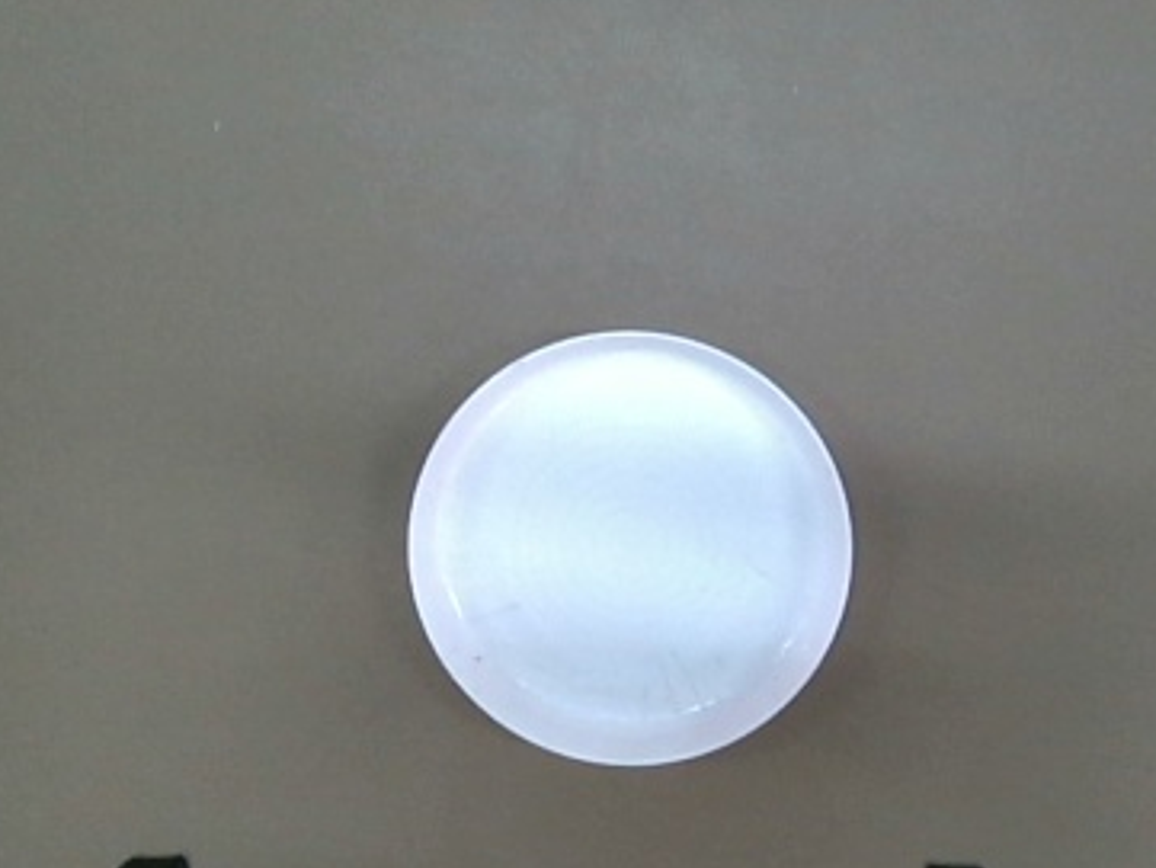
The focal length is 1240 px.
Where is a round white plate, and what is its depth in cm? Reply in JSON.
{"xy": [632, 510], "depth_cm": 52.6}
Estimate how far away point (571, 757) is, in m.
0.551
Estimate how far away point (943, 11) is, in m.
0.501
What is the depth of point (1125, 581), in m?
0.531
